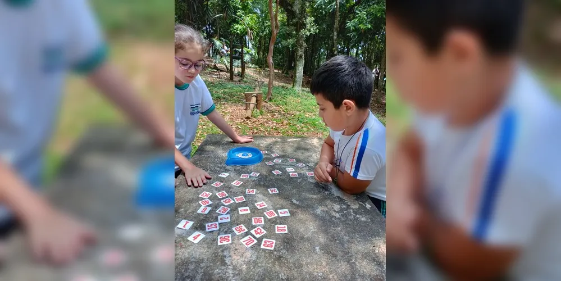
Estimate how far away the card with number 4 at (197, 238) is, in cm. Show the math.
Opposite edges: (187, 238), (205, 235)
Actual size ≈ 8.0 cm
Size in the image = sqrt((205 - 187)^2 + (238 - 235)^2) = 18 px
Focal length ≈ 270 px
Distance = focal length * actual size / size in the image = 270 * 8.0 / 18 = 120.0 cm
